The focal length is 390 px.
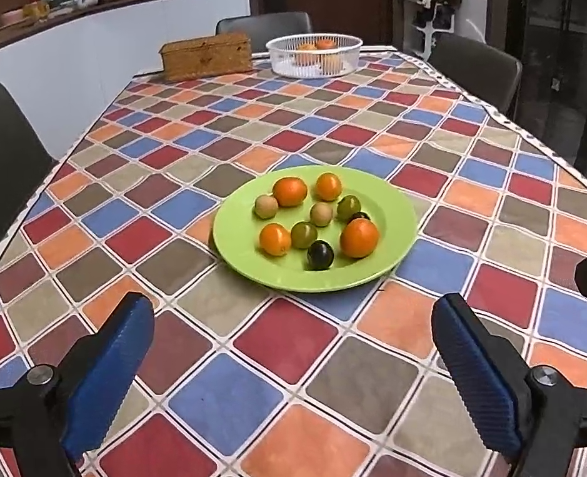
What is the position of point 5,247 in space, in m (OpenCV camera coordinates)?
(-0.405, 0.026, 0.432)

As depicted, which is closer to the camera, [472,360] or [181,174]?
[472,360]

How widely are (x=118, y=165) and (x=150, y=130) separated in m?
0.144

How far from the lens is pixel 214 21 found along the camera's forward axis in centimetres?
177.3

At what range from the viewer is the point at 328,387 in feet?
0.932

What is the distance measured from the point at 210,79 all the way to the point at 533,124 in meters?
1.698

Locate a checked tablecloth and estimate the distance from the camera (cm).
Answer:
(297, 393), 28.1 cm

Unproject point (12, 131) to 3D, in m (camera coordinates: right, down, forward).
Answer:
(-0.870, -0.300, 0.920)

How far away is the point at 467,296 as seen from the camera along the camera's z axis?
340 mm

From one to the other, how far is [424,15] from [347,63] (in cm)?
147.3

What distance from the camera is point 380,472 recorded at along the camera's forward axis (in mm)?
224

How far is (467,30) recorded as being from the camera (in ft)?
6.078

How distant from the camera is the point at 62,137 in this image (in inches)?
55.83

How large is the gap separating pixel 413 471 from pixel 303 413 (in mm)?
92

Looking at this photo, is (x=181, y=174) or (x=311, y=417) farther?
(x=181, y=174)

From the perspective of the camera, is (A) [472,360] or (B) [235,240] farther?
(B) [235,240]

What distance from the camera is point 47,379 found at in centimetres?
7.4

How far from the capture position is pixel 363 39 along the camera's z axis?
2.363 m
